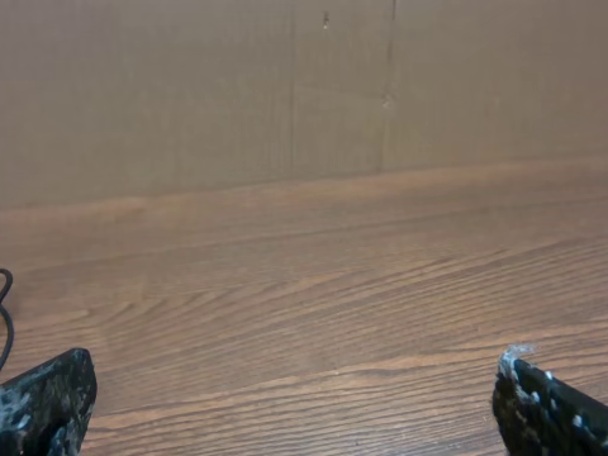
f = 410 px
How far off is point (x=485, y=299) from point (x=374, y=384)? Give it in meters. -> Approximately 0.154 meters
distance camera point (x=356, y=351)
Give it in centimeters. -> Approximately 33.0 centimeters
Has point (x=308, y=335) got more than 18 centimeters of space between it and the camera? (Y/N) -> Y
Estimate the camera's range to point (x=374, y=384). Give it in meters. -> Approximately 0.301 meters
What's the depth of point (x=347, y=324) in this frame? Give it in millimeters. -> Approximately 357 millimeters
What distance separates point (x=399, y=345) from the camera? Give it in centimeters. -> Approximately 33.6 centimeters
